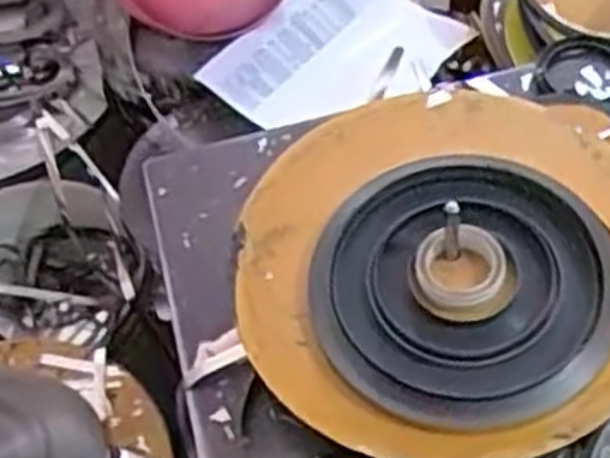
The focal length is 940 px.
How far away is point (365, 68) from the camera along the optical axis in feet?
3.539

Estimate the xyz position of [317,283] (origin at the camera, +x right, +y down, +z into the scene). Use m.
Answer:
(0.008, 0.036, 0.623)

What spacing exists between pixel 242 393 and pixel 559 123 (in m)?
0.313

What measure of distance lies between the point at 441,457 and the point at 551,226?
0.178 meters

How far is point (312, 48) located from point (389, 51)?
3.53 inches

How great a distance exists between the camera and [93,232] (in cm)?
124.7

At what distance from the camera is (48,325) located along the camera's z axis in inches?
46.83

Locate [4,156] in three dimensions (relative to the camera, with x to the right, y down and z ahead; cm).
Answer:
(-37.3, -9.1, 123.0)

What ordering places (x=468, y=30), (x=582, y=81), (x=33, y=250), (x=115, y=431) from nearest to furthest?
(x=582, y=81) < (x=115, y=431) < (x=468, y=30) < (x=33, y=250)

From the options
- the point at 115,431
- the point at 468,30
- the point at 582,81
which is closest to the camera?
the point at 582,81

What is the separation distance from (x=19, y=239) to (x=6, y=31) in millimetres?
284

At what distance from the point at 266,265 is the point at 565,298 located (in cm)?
20.1

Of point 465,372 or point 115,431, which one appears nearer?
point 465,372

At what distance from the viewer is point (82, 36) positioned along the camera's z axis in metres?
1.310

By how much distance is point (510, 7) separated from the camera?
100.1 centimetres

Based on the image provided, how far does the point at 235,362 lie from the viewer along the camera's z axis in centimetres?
65.2

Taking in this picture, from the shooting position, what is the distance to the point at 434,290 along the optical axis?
1.982ft

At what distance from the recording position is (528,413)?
0.552m

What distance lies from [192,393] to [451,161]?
240mm

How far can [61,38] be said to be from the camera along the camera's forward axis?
1.302 meters

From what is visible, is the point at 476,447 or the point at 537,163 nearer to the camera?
the point at 476,447

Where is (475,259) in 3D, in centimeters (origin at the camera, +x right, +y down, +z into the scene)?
(11.4, 2.0, 62.0)

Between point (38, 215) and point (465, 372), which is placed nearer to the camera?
point (465, 372)
